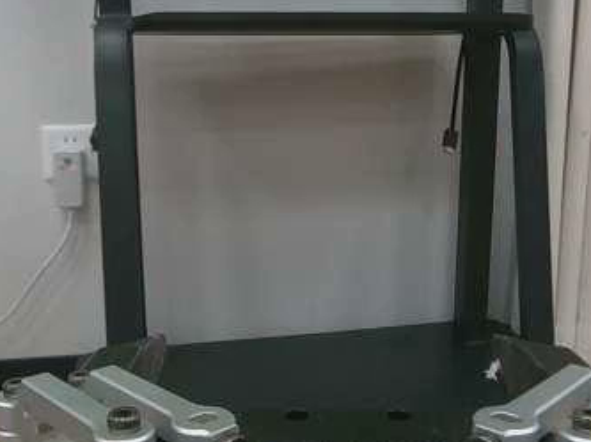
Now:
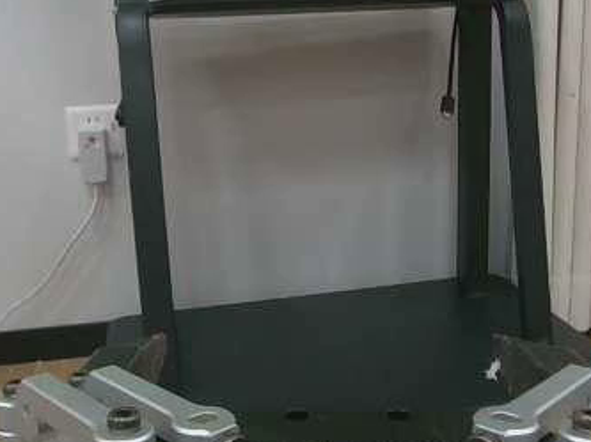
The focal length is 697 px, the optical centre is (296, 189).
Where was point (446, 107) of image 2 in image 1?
[448, 141]
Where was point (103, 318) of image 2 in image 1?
[71, 352]
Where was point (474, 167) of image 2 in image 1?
[476, 206]
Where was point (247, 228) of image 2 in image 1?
[231, 260]
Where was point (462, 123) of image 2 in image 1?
[465, 158]
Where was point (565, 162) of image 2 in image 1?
[573, 204]
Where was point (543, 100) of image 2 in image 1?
[553, 137]
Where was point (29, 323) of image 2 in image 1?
out of view
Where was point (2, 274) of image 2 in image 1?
out of view
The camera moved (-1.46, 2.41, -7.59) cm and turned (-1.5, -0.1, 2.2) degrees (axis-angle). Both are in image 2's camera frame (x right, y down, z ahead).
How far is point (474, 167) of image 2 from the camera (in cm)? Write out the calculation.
Same point in image 1: (476, 206)
Lens distortion: small
Without the rotation = (476, 206) rotated by (1.5, 0.1, -2.2) degrees = (477, 181)
Disparity in y = 181 − 167 = 14 px
Pixels from centre = 181 − 189 = -8 px
Depth = (focal length × move down − pixels from centre × move ahead) ÷ disparity = (697 × 2.41 − (-8) × (-7.59)) ÷ 14 = (1679.77 − 60.72) ÷ 14 = 1619.05 ÷ 14 = 115.6 cm
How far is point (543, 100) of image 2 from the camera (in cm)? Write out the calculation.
Same point in image 1: (553, 137)
Lens distortion: small
Without the rotation = (553, 137) rotated by (1.5, 0.1, -2.2) degrees = (552, 109)
Disparity in x = 552 − 543 = 9 px, too small to triangulate
Estimated depth ≈ 111.1 cm
